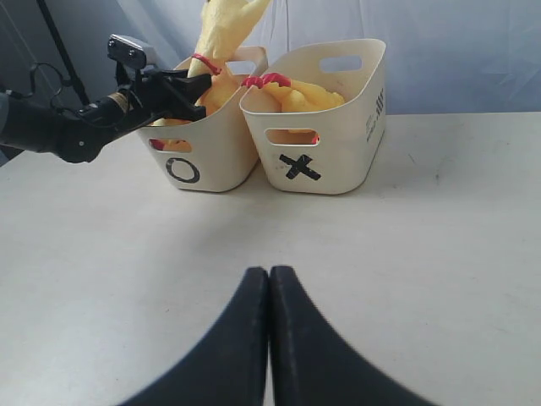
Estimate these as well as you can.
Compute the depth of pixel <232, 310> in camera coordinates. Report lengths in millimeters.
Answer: 90 millimeters.
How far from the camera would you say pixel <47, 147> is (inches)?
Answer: 18.7 inches.
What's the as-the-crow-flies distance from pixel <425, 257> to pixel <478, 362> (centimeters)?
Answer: 13.0 centimeters.
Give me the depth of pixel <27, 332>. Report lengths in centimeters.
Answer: 53.3 centimeters.
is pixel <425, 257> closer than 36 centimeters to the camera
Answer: No.
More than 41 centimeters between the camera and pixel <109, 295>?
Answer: Yes.
